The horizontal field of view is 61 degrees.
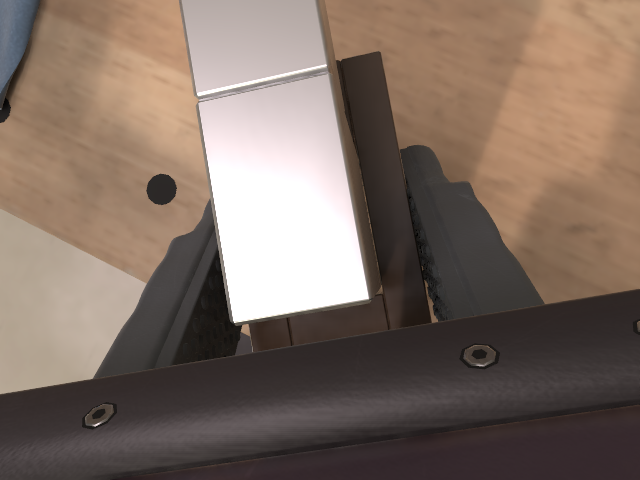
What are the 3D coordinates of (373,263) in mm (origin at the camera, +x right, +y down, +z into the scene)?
(12, 5, 127)

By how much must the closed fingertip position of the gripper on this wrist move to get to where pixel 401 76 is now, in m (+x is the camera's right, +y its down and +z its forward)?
(0.044, -0.079, 0.127)

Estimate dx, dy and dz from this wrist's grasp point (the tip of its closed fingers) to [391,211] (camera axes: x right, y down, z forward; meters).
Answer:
(0.017, 0.007, -0.036)

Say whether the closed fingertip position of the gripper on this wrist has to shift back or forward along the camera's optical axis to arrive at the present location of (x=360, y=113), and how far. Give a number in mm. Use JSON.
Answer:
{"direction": "back", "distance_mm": 34}

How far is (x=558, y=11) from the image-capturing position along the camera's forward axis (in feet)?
0.994

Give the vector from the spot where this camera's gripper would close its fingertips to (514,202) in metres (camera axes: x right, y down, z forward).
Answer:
(0.105, -0.006, 0.115)

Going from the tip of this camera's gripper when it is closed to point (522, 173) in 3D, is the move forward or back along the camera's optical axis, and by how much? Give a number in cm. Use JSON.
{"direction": "forward", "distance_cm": 11.6}

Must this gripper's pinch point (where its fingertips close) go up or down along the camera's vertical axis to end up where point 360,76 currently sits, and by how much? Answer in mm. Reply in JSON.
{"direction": "up", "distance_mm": 31}

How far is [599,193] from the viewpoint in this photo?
29.6 cm

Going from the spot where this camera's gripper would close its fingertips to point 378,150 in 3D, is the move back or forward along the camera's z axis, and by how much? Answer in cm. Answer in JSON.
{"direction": "back", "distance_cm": 3.5}

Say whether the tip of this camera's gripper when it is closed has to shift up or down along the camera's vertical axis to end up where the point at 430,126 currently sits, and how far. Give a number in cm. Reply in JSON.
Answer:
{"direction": "up", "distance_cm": 5.0}

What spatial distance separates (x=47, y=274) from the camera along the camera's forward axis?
127.3 centimetres

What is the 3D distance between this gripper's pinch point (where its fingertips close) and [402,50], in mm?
164

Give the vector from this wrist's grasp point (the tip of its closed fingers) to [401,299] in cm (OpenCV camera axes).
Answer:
(2.0, 3.0, -3.8)

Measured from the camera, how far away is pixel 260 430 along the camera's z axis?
0.064 metres

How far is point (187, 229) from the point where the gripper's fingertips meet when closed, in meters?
0.159

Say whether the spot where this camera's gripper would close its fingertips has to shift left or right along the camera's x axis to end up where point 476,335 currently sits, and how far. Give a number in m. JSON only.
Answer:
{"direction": "right", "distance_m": 0.018}

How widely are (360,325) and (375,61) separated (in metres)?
0.073
